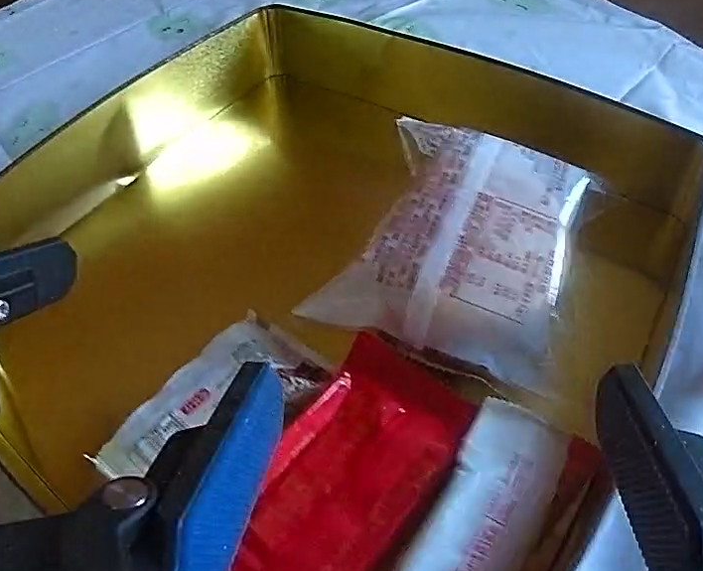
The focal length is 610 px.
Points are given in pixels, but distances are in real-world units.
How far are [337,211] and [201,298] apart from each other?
8.0 cm

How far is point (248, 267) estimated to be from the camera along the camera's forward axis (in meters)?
0.279

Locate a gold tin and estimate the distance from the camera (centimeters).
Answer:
[701,153], 24.3 centimeters

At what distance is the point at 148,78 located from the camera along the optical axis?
11.97 inches

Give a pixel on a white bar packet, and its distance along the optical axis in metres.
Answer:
(185, 403), 0.219 metres

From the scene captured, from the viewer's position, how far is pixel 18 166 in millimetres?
261

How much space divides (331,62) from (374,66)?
3.2 centimetres

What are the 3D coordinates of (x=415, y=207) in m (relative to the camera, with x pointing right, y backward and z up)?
(0.023, -0.220, 0.028)

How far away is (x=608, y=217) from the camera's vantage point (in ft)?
0.937

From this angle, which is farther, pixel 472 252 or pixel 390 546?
pixel 472 252

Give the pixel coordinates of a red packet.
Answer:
(344, 473)

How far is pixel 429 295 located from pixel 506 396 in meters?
0.051

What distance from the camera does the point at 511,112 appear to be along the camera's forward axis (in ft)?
0.985

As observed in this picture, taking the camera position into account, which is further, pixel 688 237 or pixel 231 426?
pixel 688 237

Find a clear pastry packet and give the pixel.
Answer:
(483, 232)

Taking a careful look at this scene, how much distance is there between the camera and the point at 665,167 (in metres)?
0.262

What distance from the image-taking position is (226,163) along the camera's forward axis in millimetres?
327

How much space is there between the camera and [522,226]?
0.211 m

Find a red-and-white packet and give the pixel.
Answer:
[492, 512]

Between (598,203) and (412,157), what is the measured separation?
0.333ft

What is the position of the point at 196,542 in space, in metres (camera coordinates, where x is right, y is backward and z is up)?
(-0.022, -0.078, -0.036)

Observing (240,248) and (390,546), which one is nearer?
(390,546)
